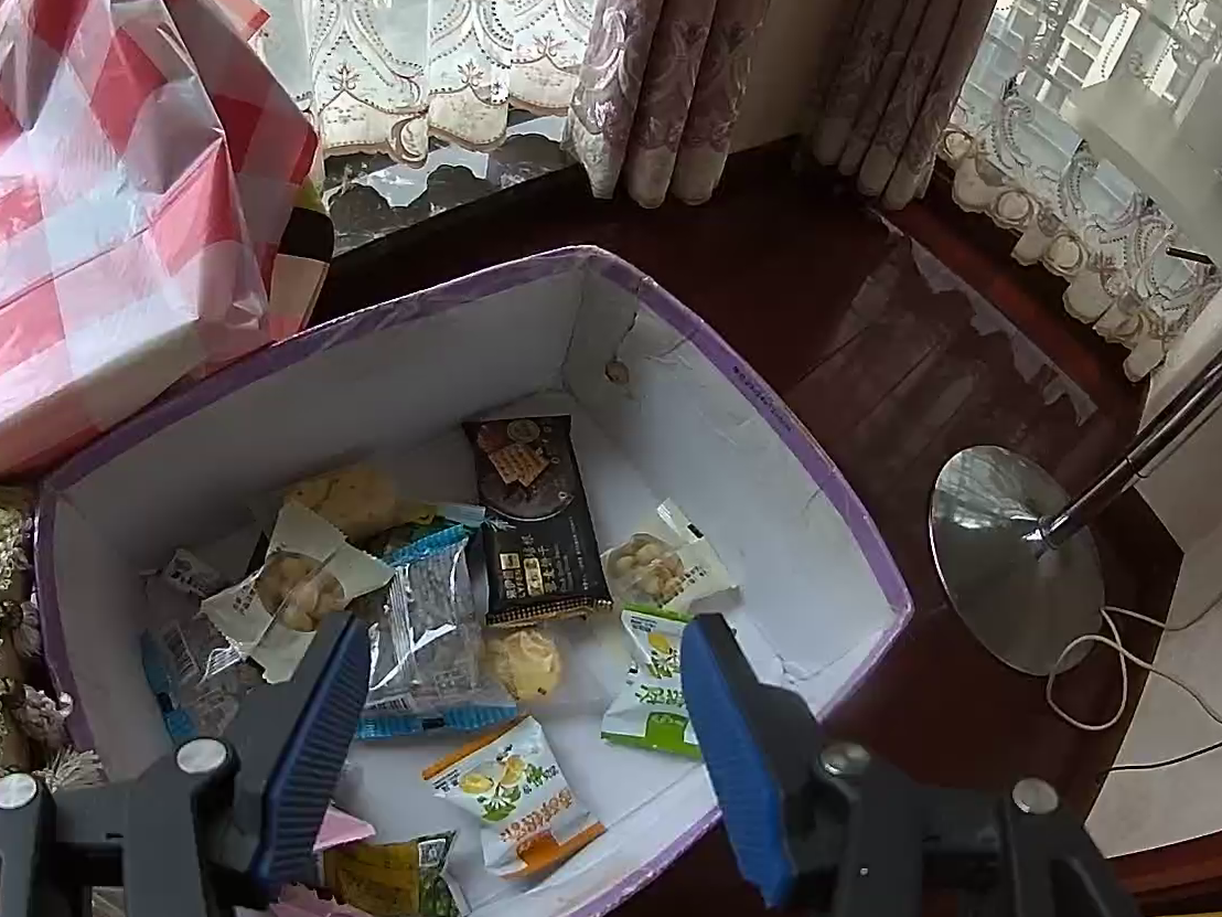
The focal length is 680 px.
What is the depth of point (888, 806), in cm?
6.8
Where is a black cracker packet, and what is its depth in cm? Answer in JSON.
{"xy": [537, 539], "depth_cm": 36.0}
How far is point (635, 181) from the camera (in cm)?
114.8
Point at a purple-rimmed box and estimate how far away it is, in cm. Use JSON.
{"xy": [568, 330], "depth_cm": 39.4}
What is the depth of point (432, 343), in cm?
34.2
